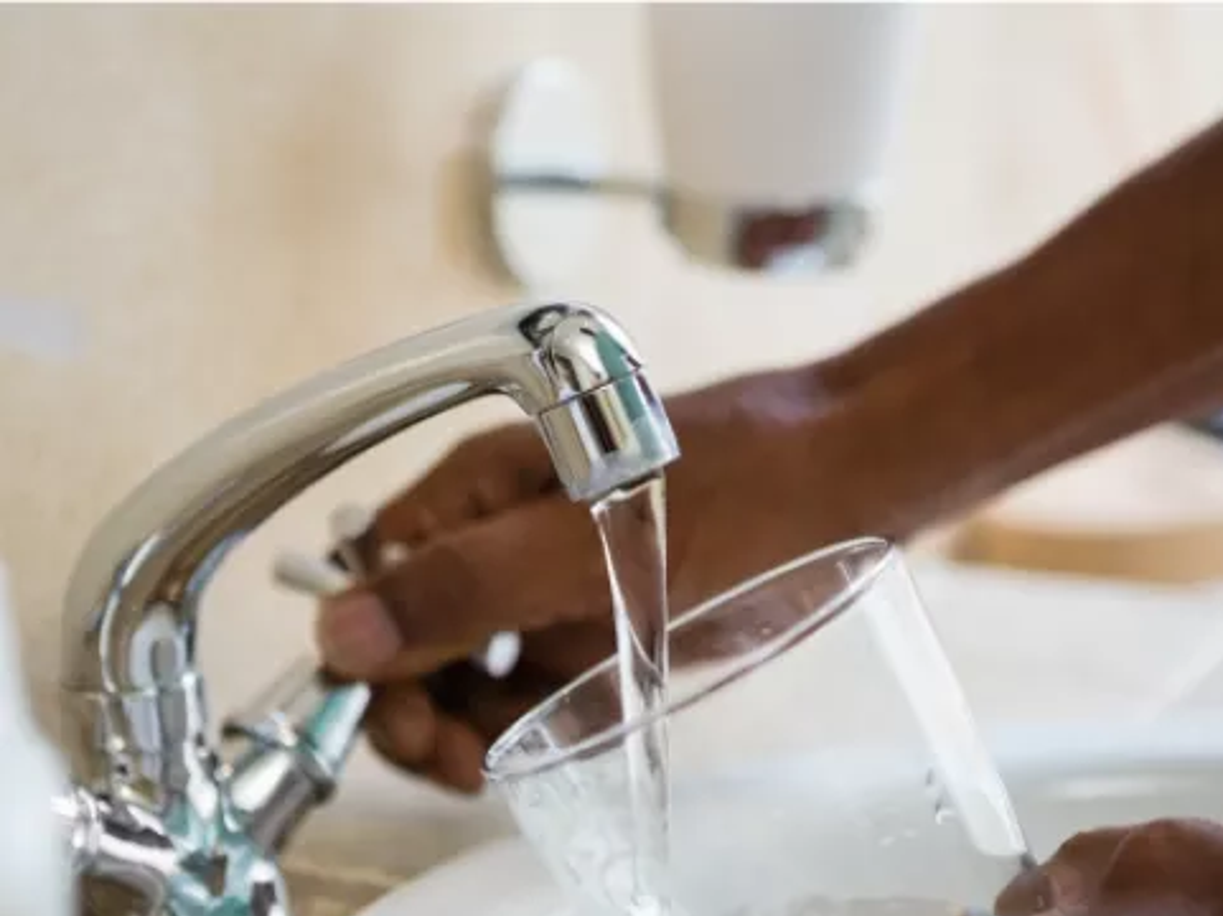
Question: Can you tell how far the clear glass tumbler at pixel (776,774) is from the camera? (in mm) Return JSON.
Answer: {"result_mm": 492}

